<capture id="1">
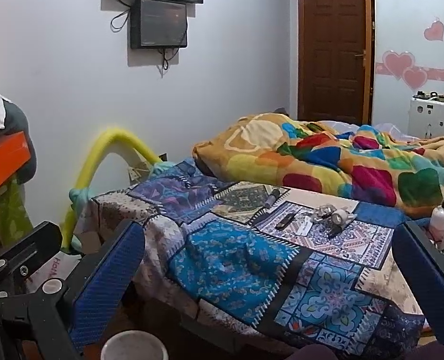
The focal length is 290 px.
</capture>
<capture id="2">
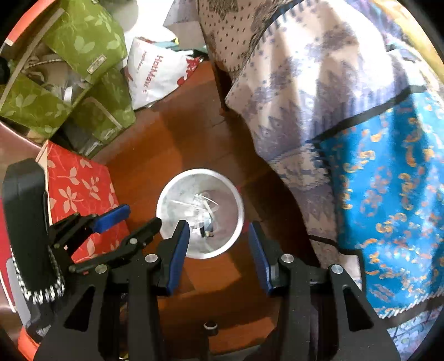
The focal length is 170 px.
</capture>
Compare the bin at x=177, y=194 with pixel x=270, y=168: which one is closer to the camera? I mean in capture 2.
The bin at x=177, y=194
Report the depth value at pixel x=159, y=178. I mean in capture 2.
Around 0.583m
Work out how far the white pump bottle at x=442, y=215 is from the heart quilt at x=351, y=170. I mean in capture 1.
Around 0.344m
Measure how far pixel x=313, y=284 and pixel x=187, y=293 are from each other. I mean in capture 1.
Around 0.286m
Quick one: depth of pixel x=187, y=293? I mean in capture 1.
Around 0.653m
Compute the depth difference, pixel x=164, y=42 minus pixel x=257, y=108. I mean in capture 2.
Around 0.453m
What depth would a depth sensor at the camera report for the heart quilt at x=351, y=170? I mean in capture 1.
Around 0.897m
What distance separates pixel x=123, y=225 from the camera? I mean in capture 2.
Around 0.546m
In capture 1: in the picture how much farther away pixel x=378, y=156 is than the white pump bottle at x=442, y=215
Around 0.299m
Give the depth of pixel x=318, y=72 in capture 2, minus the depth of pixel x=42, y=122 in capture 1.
-1.070m
